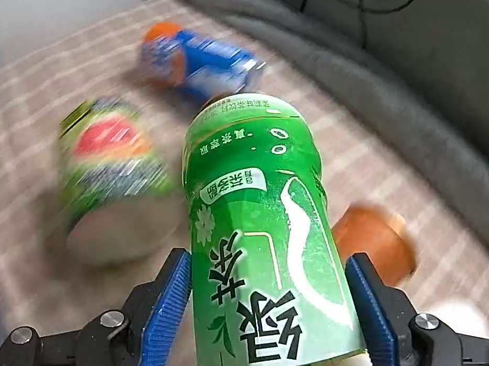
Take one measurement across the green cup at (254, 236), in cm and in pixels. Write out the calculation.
Real size ≈ 4.8 cm
Opposite edges: (191, 251), (327, 219)
Size in pixels = √((327 − 191)² + (251 − 219)²) = 140 px
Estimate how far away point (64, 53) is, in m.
0.356
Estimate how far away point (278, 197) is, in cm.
10.8
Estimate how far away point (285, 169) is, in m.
0.117
